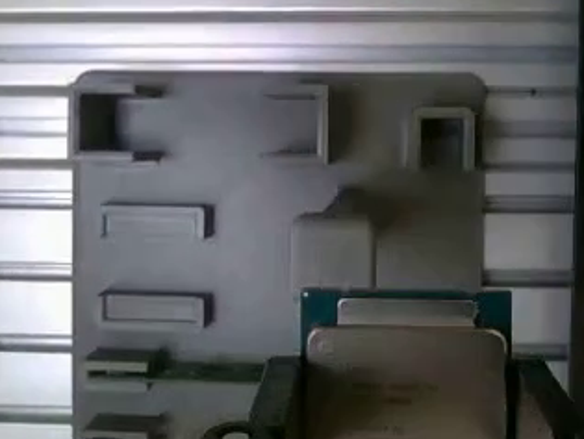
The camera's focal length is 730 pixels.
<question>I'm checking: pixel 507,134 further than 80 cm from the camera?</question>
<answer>No.</answer>
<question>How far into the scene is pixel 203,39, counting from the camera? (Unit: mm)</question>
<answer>382 mm.</answer>
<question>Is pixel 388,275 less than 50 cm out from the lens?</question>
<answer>Yes.</answer>
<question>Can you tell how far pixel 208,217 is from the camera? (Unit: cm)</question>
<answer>38.1 cm.</answer>
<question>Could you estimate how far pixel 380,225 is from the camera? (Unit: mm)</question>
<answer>376 mm.</answer>
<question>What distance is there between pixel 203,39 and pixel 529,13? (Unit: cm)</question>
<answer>17.0 cm.</answer>
